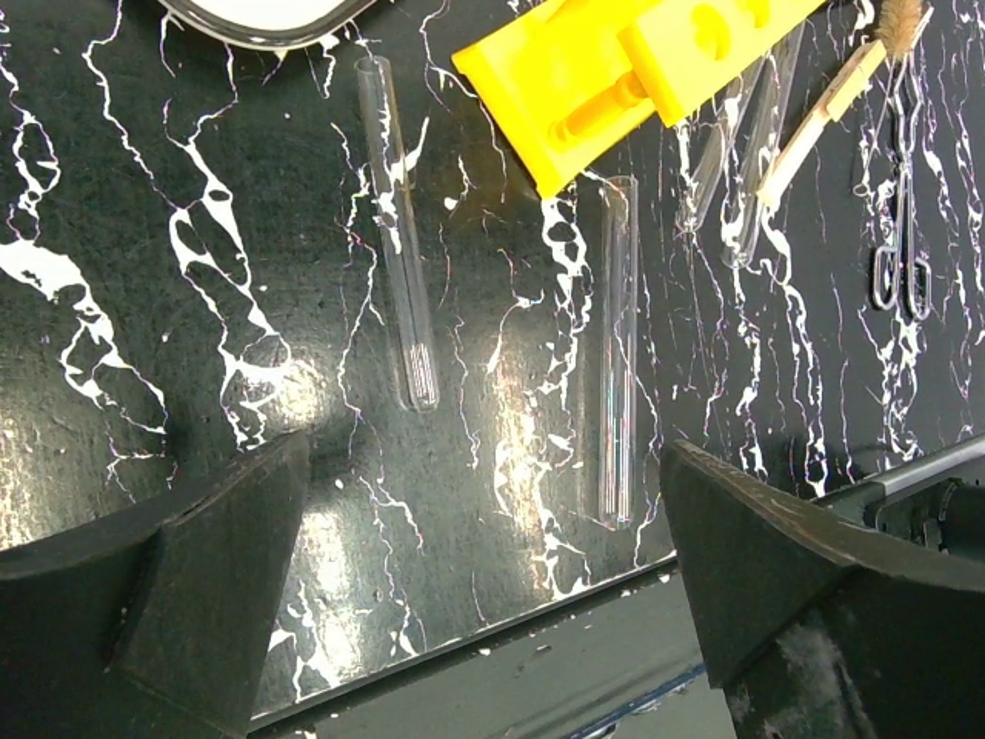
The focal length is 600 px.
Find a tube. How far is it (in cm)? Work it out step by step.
Location: (377, 99)
Opposite edges: (373, 55), (424, 410)
Apparent size = √((424 - 373)² + (410 - 55)²) = 359 px
Physical size ≈ 15.5 cm
Depth = focal length × physical size / apparent size = 600 × 15.5 / 359 = 25.9 cm
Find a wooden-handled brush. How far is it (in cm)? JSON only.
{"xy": [894, 46], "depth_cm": 43.7}
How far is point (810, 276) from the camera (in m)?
0.403
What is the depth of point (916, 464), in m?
0.460
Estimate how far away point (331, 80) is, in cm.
24.8
